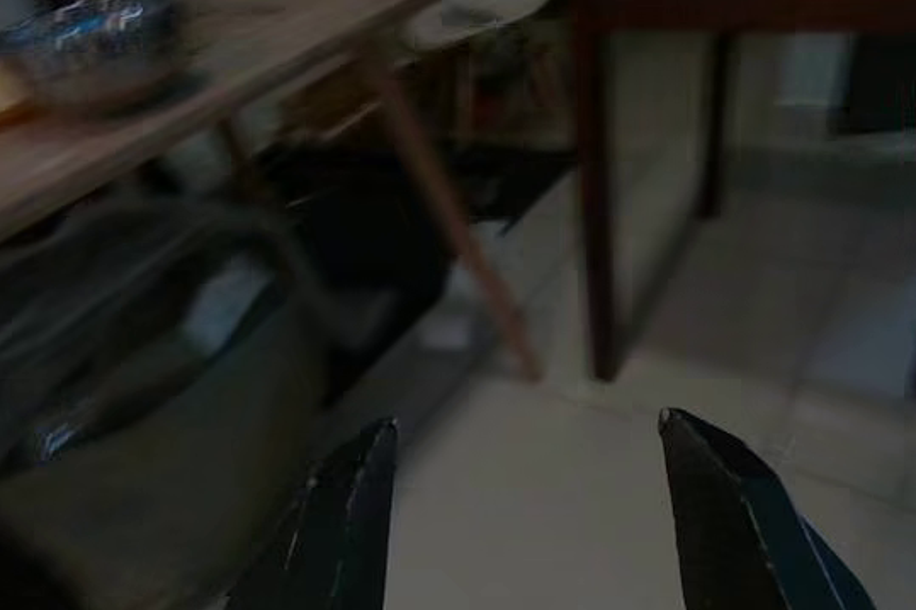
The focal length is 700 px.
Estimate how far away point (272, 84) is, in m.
0.644
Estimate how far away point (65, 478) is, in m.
0.808
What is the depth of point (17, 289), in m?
0.919
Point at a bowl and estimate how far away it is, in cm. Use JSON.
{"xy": [104, 53], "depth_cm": 54.7}
